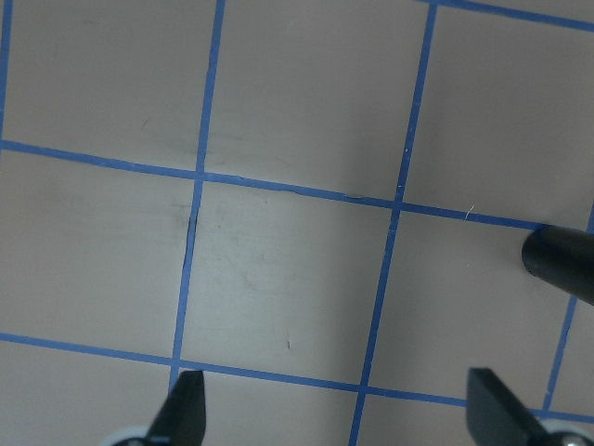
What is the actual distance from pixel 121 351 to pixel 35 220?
19.1 cm

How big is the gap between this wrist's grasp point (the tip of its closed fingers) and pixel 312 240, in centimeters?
36.5

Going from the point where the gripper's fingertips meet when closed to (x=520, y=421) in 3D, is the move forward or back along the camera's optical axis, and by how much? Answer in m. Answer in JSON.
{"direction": "back", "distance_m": 0.049}

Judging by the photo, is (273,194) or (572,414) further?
(572,414)

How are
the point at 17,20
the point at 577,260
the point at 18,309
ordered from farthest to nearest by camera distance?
the point at 18,309
the point at 17,20
the point at 577,260

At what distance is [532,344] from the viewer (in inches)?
21.39

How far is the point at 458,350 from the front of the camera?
0.54 metres

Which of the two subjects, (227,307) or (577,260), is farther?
(227,307)

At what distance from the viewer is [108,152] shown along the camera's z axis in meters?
0.51

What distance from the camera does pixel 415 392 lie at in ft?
1.80

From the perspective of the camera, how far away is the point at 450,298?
535 mm

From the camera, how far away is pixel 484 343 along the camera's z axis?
0.54 metres

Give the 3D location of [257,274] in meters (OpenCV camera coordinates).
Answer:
(-0.054, 0.064, 0.528)

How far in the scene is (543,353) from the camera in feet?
1.79

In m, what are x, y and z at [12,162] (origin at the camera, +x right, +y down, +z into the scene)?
(-0.343, -0.071, 0.508)

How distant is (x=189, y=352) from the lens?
1.772ft

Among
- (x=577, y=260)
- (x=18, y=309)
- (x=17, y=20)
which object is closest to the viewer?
(x=577, y=260)

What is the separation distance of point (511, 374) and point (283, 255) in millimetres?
331

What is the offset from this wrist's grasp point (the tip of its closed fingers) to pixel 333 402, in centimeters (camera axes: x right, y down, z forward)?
(3.0, 17.3, 39.0)

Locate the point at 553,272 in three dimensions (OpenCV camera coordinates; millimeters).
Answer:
(274, 55, 466)

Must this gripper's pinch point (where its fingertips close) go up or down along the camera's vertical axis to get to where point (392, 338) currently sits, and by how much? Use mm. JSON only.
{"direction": "down", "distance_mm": 88}

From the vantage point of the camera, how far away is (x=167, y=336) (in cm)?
53.7

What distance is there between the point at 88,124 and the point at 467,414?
503 millimetres

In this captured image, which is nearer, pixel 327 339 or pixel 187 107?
pixel 187 107

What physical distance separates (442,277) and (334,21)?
329mm

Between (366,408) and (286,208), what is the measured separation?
277mm

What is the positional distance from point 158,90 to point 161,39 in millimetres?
57
